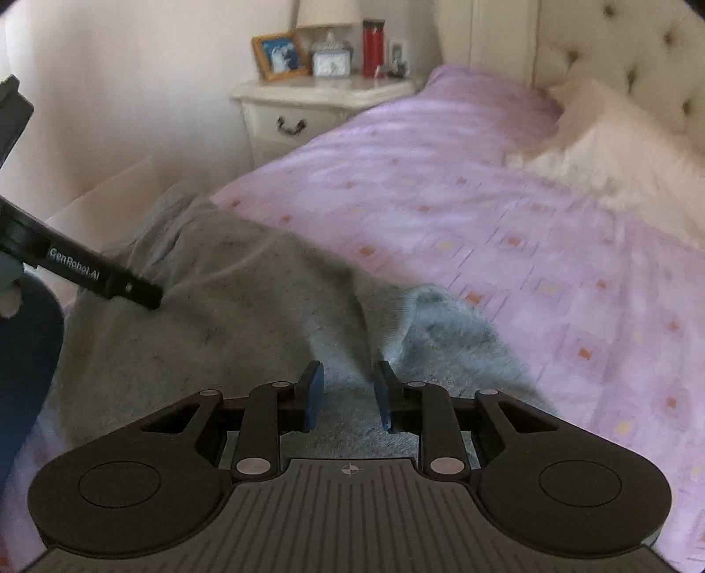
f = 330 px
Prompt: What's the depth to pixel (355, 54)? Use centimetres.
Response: 79.4 centimetres

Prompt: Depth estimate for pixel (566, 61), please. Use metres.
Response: 0.510 metres

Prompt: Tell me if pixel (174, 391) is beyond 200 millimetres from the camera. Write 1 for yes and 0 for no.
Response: 0

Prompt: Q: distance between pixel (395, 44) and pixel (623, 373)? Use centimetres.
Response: 100.0 centimetres

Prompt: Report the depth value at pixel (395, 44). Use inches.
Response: 29.7 inches

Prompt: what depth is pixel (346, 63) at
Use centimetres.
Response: 77.9 centimetres

